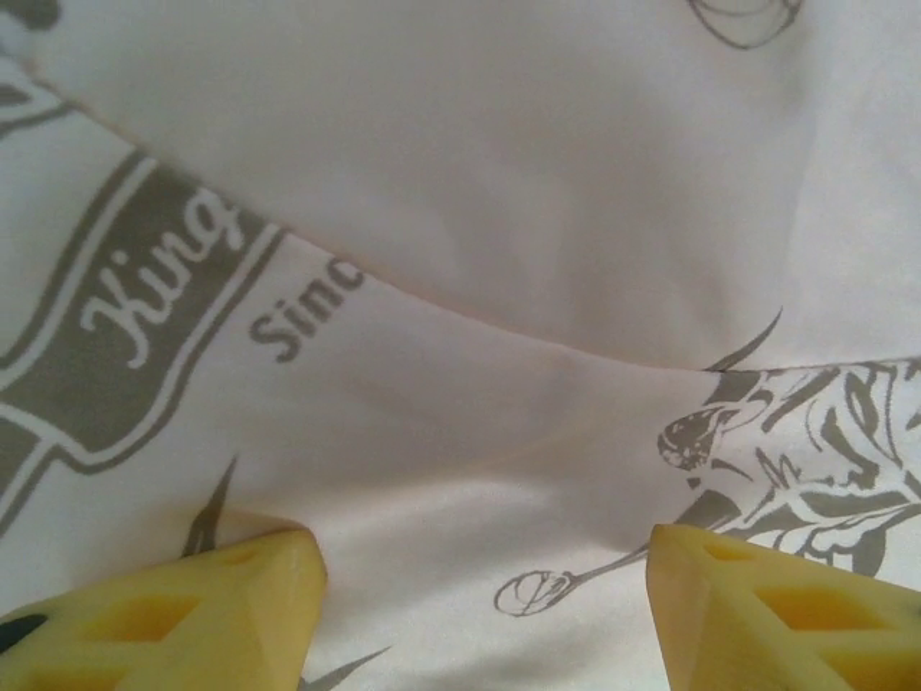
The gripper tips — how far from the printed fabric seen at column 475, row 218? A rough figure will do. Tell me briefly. About 55 mm straight-line.
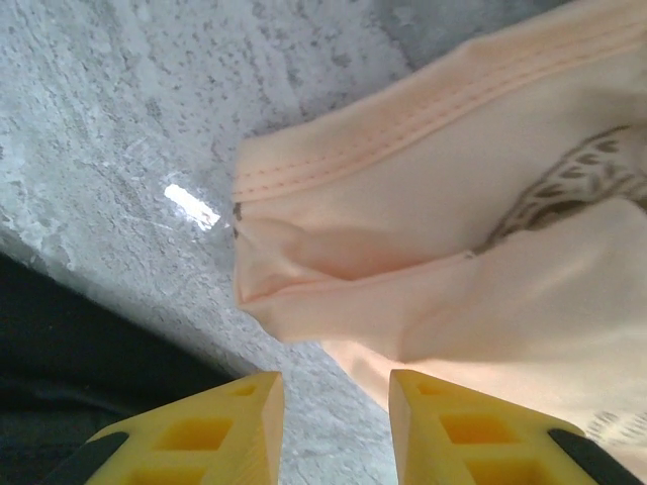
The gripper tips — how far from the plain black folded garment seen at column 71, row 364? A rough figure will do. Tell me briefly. About 68 mm straight-line.
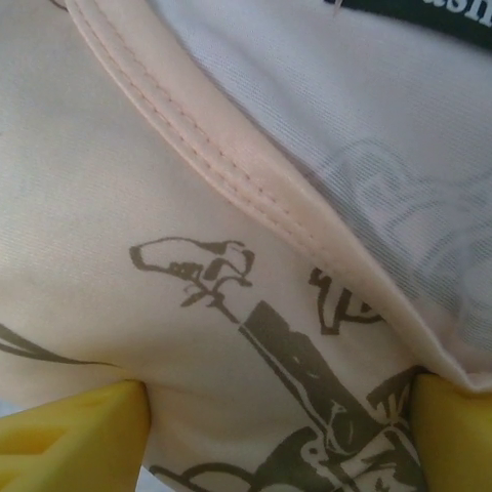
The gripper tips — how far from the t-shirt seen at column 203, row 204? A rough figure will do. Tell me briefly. About 48 mm straight-line.
